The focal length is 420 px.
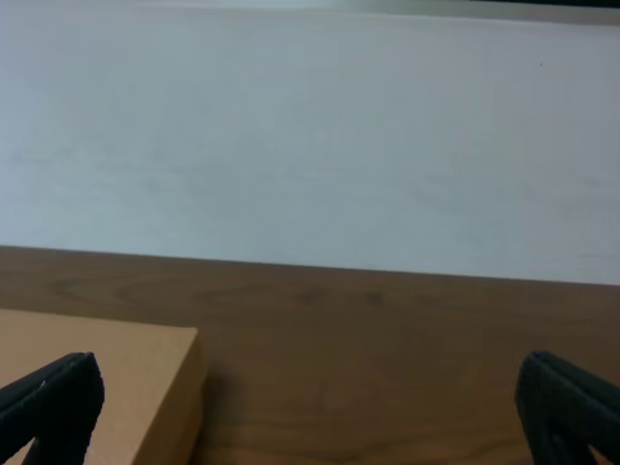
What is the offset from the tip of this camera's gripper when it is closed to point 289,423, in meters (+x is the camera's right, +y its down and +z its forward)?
(-0.016, 0.137, 0.281)

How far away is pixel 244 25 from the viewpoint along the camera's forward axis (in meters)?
0.518

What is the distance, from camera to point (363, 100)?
21.82 inches

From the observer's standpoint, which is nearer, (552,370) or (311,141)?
(552,370)

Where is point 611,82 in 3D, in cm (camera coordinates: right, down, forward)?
(39.0, -19.4, 54.5)

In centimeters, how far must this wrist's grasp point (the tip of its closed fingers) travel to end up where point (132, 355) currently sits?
23.7

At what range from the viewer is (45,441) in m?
0.078

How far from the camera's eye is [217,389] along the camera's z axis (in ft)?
1.330

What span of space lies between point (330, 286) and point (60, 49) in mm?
480

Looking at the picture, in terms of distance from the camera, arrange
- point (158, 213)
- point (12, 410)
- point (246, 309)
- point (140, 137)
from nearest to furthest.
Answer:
point (12, 410), point (246, 309), point (140, 137), point (158, 213)

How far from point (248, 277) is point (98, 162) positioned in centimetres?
27.1

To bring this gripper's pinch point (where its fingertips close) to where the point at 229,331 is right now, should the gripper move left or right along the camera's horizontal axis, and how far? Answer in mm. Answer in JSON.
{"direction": "left", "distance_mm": 92}

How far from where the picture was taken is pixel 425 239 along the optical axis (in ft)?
2.072

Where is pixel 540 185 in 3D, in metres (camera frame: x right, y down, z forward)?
(0.326, -0.067, 0.598)

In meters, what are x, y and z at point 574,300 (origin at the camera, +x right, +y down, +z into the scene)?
(0.384, 0.099, 0.615)

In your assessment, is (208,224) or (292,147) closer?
(292,147)

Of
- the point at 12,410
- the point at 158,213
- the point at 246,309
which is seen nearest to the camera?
the point at 12,410

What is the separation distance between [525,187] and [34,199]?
0.720 meters

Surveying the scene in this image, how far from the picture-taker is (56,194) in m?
0.611

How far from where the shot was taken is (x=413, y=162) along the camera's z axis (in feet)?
1.926

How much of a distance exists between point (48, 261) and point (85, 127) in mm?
209

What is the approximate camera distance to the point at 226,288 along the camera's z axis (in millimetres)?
578

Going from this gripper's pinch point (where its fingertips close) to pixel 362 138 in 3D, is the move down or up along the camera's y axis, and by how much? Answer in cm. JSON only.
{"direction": "up", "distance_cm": 16.2}

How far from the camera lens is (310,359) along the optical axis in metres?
0.455

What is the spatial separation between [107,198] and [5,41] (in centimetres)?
23.5

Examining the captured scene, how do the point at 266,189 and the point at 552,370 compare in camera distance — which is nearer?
the point at 552,370

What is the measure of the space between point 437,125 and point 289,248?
27.2cm
